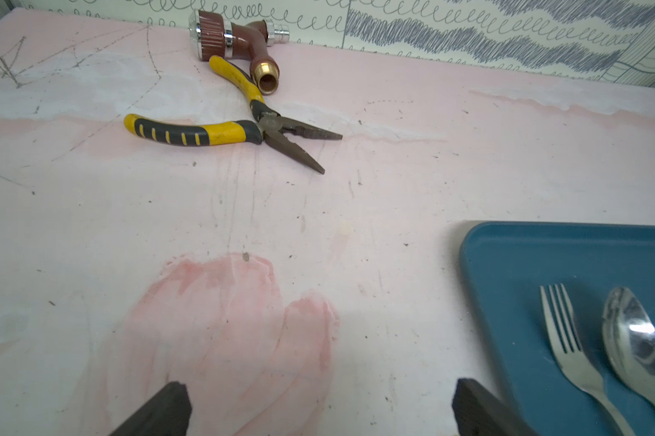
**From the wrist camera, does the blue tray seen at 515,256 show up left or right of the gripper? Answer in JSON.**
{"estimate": "right"}

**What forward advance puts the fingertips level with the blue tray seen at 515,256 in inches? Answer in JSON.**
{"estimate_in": 4.3}

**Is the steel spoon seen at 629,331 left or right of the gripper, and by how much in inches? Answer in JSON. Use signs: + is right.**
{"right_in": 6.6}

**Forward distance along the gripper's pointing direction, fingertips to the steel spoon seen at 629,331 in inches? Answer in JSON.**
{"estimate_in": 2.1}

